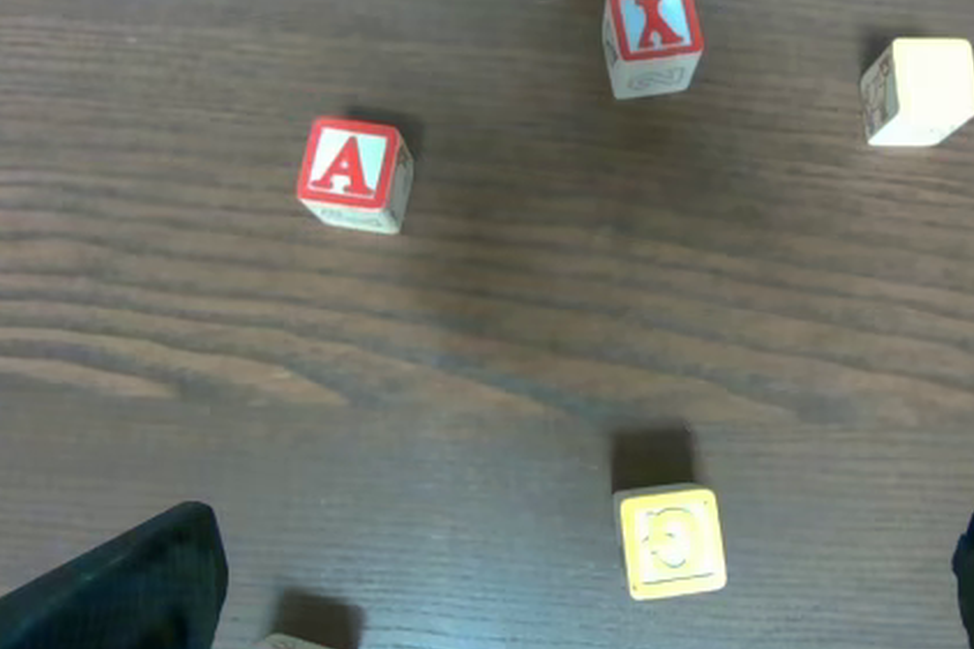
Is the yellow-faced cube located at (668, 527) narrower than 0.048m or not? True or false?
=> True
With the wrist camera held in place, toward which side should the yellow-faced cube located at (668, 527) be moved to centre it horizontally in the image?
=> Left
